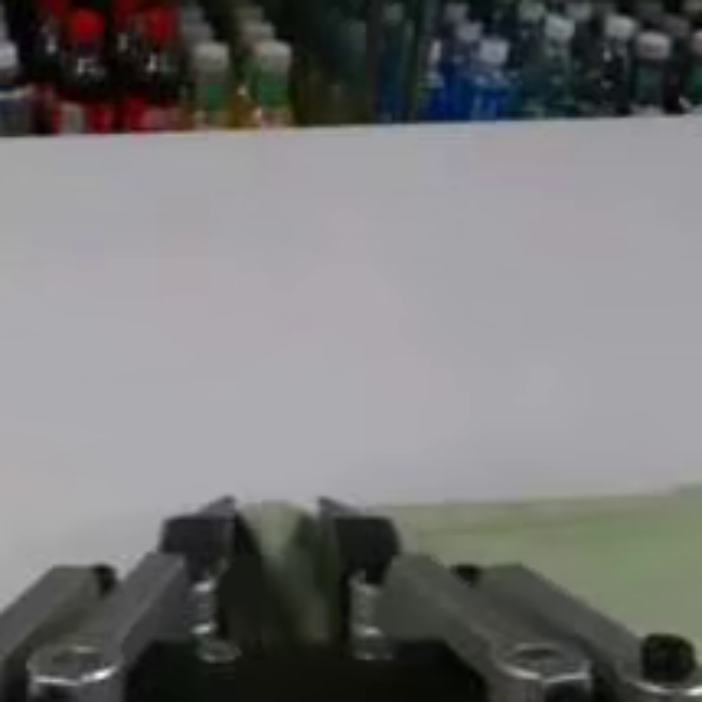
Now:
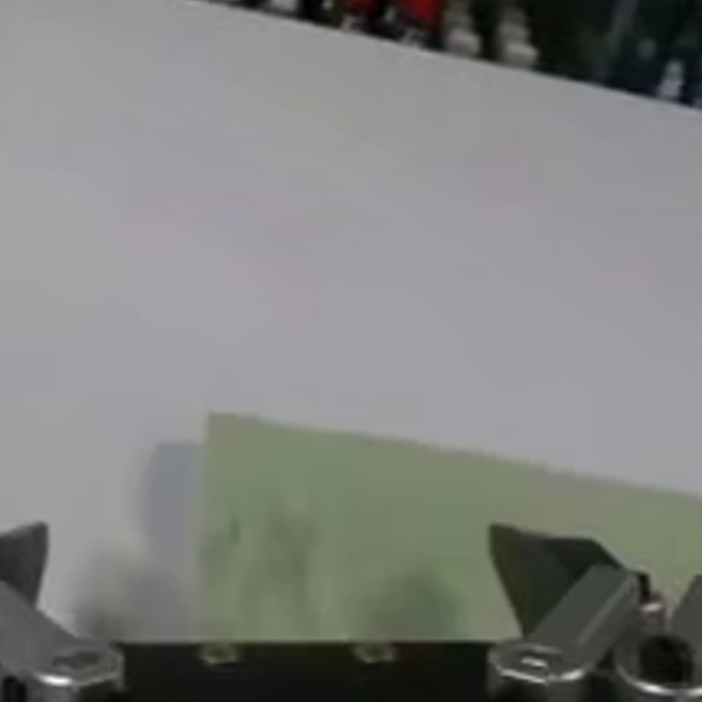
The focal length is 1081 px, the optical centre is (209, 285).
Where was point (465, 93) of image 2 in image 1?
[401, 193]
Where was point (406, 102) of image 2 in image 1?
[348, 237]
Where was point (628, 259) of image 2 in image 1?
out of view
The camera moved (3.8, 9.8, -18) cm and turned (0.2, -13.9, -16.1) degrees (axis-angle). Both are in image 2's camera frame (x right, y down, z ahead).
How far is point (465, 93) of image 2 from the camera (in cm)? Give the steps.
Same point in image 1: (401, 193)
Lens distortion: small
Corrected for the turn = (401, 193) rotated by (-0.2, 13.9, 16.1) degrees = (706, 290)
Parallax in x = 706 − 465 = 241 px
Pixels from centre = 706 − 209 = 497 px
Depth = (focal length × move right − pixels from centre × move ahead) ÷ parallax = (1081 × 3.8 − 497 × (-18)) ÷ 241 = (4107.8 − (-8946)) ÷ 241 = 13053.8 ÷ 241 = 54.2 cm
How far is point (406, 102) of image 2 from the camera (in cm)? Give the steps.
Same point in image 1: (348, 237)
Lens distortion: small
Corrected for the turn = (348, 237) rotated by (-0.2, 13.9, 16.1) degrees = (633, 319)
Parallax in x = 633 − 406 = 227 px
Pixels from centre = 633 − 209 = 424 px
Depth = (focal length × move right − pixels from centre × move ahead) ÷ parallax = (1081 × 3.8 − 424 × (-18)) ÷ 227 = (4107.8 − (-7632)) ÷ 227 = 11739.8 ÷ 227 = 51.7 cm
